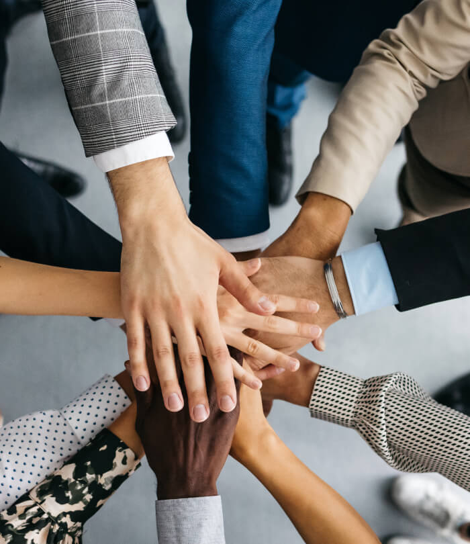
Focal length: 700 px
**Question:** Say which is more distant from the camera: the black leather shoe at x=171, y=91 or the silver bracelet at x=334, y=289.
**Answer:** The black leather shoe

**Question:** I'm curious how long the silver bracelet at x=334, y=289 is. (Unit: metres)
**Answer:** About 0.075 metres

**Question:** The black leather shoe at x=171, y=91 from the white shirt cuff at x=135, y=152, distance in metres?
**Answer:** About 0.612 metres

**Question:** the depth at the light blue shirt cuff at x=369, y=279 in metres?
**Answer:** About 0.869 metres

